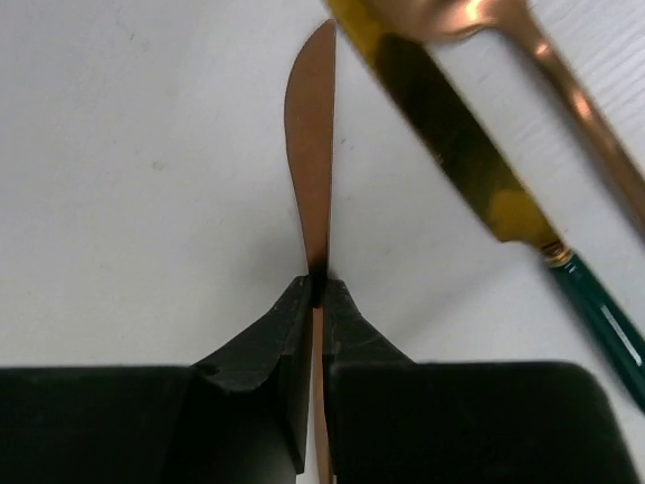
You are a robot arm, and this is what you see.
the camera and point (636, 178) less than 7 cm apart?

No.

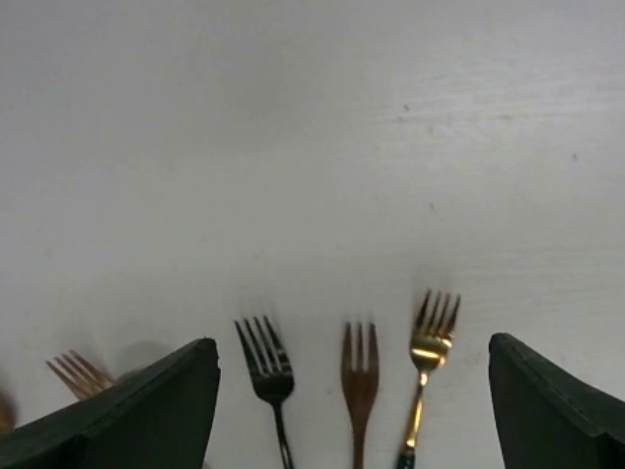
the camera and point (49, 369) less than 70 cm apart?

Yes.

